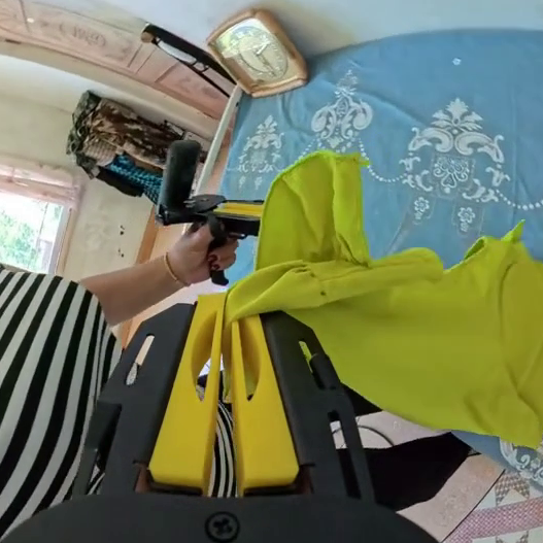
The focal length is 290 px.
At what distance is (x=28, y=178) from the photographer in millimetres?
3046

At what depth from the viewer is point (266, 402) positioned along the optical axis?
73 mm

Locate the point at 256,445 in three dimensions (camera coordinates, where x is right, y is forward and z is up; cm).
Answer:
(-0.2, 6.1, -4.2)

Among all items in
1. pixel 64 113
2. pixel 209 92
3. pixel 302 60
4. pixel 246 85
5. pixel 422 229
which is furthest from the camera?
pixel 64 113

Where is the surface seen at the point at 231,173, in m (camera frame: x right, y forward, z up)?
(-0.221, 1.641, 0.578)

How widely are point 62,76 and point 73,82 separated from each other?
0.520ft

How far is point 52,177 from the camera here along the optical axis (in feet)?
10.624

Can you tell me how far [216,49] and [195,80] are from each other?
974mm

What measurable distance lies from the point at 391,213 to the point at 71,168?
13.984 feet

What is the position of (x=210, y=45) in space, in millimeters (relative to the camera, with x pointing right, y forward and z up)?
(-284, 1351, 1296)

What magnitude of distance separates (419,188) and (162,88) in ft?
8.940

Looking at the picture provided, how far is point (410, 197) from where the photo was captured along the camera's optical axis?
33.74 inches

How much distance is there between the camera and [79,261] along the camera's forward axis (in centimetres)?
386.1

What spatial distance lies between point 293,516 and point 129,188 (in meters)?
4.145

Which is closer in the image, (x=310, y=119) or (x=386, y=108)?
(x=386, y=108)

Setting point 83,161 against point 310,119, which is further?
point 83,161

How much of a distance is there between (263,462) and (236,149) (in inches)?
69.90

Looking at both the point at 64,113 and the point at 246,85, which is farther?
the point at 64,113

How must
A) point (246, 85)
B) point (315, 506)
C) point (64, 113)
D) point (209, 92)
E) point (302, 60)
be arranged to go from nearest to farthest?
point (315, 506), point (302, 60), point (246, 85), point (209, 92), point (64, 113)

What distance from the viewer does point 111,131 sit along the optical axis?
103.52 inches

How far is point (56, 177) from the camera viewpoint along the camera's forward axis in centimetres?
327.4

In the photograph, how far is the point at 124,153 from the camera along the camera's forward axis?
2843 millimetres

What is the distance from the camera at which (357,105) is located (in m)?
1.076
